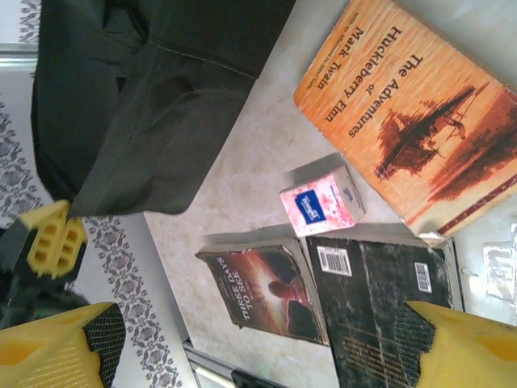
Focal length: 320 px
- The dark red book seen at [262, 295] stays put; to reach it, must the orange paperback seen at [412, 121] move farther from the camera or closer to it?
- Farther.
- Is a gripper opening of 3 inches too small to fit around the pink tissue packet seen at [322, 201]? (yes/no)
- No.
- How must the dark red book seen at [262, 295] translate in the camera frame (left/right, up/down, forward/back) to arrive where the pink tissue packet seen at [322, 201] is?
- 2.2 inches to the right, then 5.3 inches up, then 5.7 inches back.
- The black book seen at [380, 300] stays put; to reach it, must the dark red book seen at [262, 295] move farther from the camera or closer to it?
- Closer.
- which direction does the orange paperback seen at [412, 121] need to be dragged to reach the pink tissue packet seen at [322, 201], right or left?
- Left.
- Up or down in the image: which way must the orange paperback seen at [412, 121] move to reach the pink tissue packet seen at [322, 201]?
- Down.
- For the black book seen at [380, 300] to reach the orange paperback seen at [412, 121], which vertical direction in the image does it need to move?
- Up.
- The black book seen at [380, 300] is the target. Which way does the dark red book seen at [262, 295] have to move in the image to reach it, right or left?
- Right.
